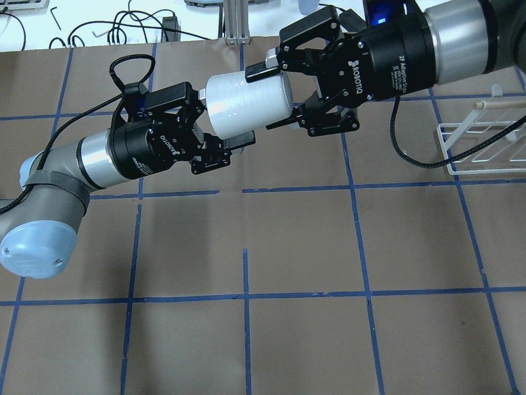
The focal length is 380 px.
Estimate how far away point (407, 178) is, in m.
0.872
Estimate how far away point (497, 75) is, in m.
0.982
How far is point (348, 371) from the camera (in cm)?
71.8
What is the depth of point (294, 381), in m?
0.714
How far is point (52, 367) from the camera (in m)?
0.747
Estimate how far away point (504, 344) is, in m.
0.721
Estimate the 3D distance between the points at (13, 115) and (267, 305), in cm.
81.8
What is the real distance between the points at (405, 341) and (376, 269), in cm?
14.4
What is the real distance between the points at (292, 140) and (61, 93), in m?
0.636
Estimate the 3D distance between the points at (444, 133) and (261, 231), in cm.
49.5
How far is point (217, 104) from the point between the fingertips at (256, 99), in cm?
5.0
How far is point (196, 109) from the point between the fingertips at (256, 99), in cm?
7.3
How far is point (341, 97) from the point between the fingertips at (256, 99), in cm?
9.4
